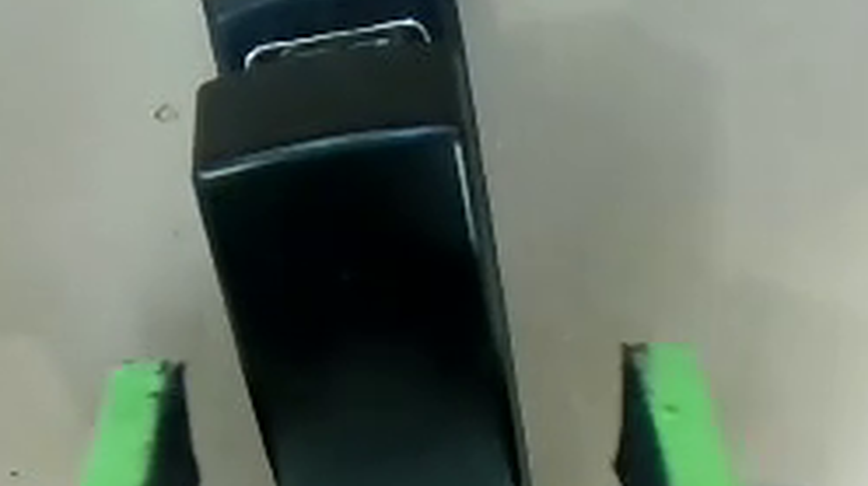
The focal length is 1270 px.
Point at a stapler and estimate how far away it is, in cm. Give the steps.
Pixel: (369, 347)
Endpoints: (241, 376), (508, 335)
Span in the image = √((508 - 241)² + (376 - 335)²) = 270 px
Physical span ≈ 2.8 cm
Distance from the camera = focal length × physical span / span in the image = 1270 × 2.8 / 270 = 13.2 cm
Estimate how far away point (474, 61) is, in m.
0.172
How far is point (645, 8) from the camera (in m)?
0.170
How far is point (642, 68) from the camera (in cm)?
17.2
